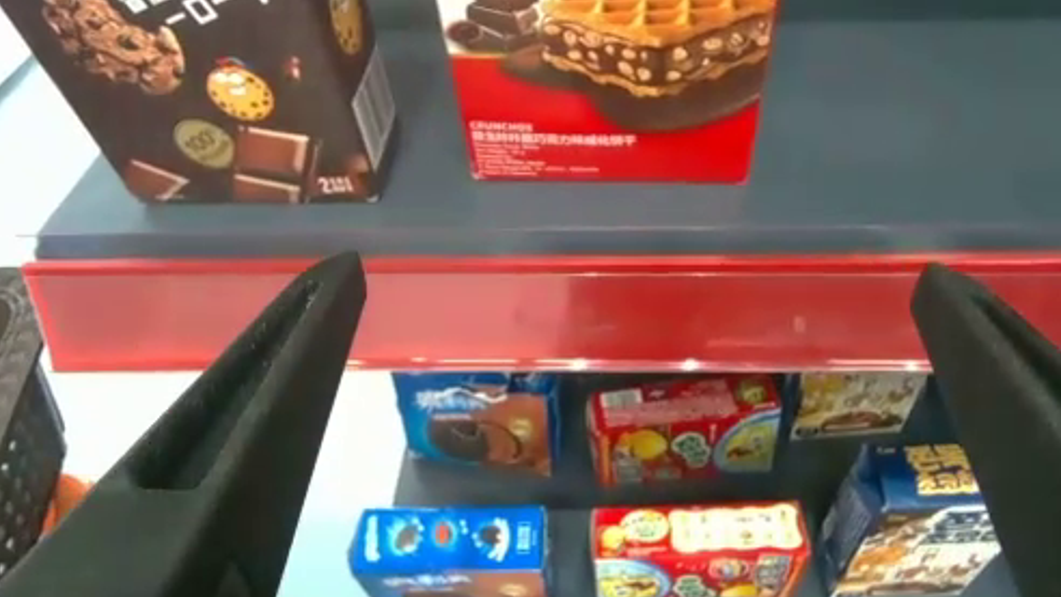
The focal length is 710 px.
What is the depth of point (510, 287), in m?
0.218
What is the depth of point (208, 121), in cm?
20.9
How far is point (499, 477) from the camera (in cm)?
57.0
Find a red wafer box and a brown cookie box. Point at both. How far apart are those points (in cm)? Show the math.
Red wafer box: at (676, 552), depth ≈ 45.7 cm
Brown cookie box: at (197, 24), depth ≈ 18.6 cm
Offset across the image ≈ 28.2 cm
Depth offset = 45.7 - 18.6 = 27.1 cm
Total distance = √(offset across the image² + depth offset²) = √(28.2² + 27.1²) = 39.1 cm
